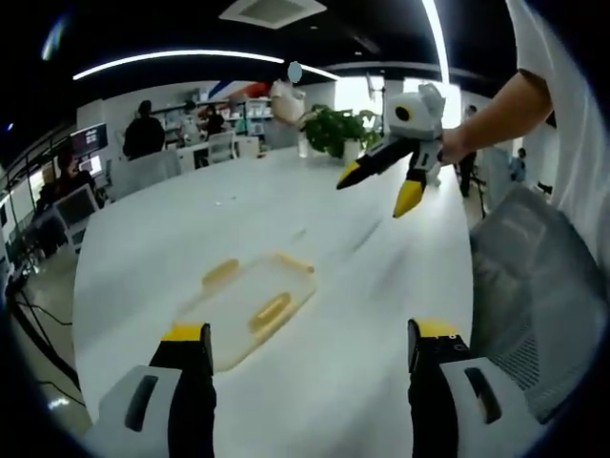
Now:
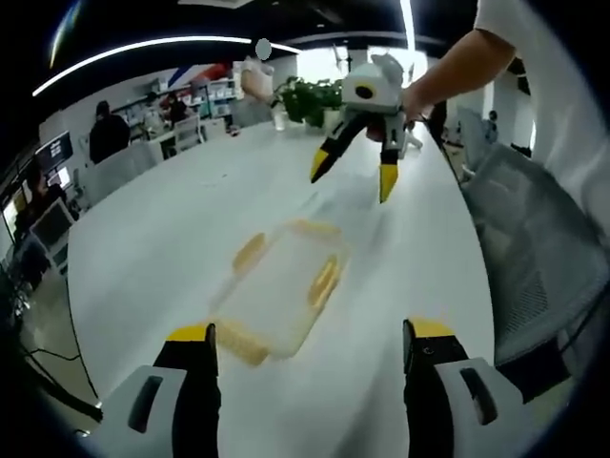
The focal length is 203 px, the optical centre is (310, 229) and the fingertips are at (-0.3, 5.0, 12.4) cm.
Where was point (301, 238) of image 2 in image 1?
[275, 270]
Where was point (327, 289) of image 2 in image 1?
[274, 322]
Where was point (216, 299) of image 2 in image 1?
[184, 308]
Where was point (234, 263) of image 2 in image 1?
[204, 282]
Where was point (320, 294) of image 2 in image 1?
[263, 326]
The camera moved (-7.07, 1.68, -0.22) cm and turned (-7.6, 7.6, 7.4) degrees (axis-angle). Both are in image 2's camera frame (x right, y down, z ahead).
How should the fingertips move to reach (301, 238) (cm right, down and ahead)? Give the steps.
Same point in image 1: (275, 270)
Lens distortion: small
With the camera's turn undone = (275, 270) rotated by (7.6, -7.6, -7.4) degrees = (251, 249)
Parallax in x = 251 - 301 = -50 px
Pixels from centre = 251 - 310 = -59 px
Depth = (focal length * move right - pixels from centre * move ahead) / parallax = (203 * (-7.07) - (-59) * (-0.22)) / (-50) = (-1435.21 - 12.98) / (-50) = -1448.19 / (-50) = 29.0 cm
Right of the camera = (x - centre x) * depth / focal length = (301 - 310) * 29.0 / 203 = -1.3 cm
Down from the camera = (y - centre y) * depth / focal length = (238 - 229) * 29.0 / 203 = 1.3 cm
Offset = (right, down, depth) - fingertips = (-1.3, 1.3, 29.0) - (-0.3, 5.0, 12.4) = (-1.0, -3.7, 16.6) cm
Would closing now pinch that exact spot? no
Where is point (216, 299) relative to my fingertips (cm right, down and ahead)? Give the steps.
Same point in image 1: (184, 308)
Lens distortion: too large to triangulate
Depth by eye ~ 20.7 cm
Right of the camera ~ -10.8 cm
Down from the camera ~ 8.1 cm
Offset = (right, down, depth) - fingertips = (-10.8, 8.1, 20.7) - (-0.3, 5.0, 12.4) = (-10.5, 3.1, 8.3) cm
Would closing now pinch that exact spot? no
